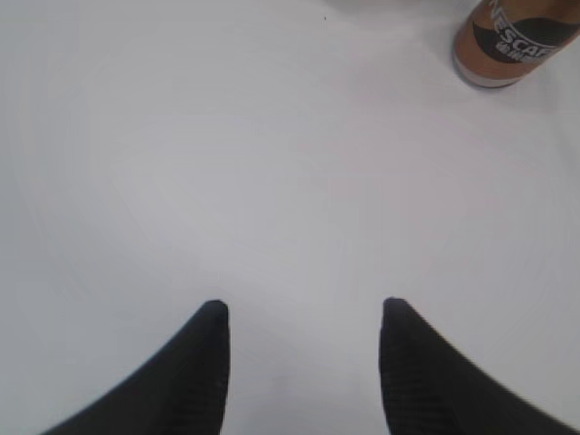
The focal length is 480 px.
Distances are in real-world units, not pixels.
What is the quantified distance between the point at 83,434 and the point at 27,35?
0.324 meters

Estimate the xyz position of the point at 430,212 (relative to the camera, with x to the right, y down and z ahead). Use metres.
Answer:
(0.096, -0.003, 0.325)

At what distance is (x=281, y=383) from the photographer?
297mm

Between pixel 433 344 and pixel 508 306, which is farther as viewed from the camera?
pixel 508 306

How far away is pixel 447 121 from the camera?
0.337 metres

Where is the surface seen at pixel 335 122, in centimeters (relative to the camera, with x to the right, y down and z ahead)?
(3.1, -6.6, 32.9)

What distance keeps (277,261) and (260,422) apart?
0.097 meters

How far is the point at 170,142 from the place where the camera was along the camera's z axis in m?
0.314

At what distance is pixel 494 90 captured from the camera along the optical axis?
13.59 inches

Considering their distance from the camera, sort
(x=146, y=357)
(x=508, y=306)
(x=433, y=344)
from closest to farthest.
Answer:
(x=433, y=344) → (x=146, y=357) → (x=508, y=306)

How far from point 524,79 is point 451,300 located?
0.564ft

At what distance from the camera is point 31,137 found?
306mm

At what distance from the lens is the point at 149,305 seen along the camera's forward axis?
296mm

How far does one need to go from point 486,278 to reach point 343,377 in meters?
0.116

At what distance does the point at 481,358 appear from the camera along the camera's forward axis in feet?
1.024

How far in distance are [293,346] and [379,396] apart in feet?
0.202

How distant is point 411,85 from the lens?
339 millimetres

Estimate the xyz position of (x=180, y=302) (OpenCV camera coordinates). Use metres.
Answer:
(-0.068, 0.052, 0.298)

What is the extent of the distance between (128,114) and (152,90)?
0.022m

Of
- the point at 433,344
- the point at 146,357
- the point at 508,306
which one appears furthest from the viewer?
the point at 508,306

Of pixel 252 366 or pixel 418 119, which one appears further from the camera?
pixel 418 119

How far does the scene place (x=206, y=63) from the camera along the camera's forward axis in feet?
1.069

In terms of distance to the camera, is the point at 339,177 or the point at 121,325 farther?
the point at 339,177
